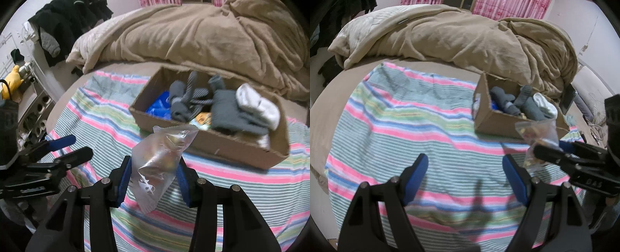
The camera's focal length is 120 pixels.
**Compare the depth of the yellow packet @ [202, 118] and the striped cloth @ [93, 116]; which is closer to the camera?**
The yellow packet, by the look of it.

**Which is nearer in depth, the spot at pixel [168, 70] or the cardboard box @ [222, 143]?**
The cardboard box @ [222, 143] is nearer.

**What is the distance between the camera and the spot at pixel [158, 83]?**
Maybe 0.229m.

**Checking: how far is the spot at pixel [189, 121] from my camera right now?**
The depth is 0.181m.

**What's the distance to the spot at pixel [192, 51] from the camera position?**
About 0.319m from the camera.

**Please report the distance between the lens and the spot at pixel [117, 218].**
Maybe 0.159m.

